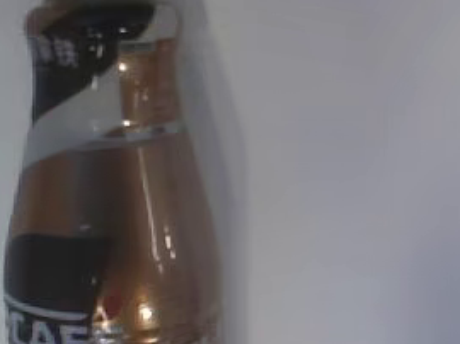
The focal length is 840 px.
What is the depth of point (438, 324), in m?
0.259
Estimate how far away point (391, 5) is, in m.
0.227
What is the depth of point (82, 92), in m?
0.192
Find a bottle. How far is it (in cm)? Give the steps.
Pixel: (111, 261)
Edges: (11, 221), (210, 218)
Size in the image = √((210 - 11)² + (221 - 218)²) = 199 px
True size ≈ 5.0 cm
Depth = focal length · true size / size in the image = 840 · 5.0 / 199 = 21.1 cm
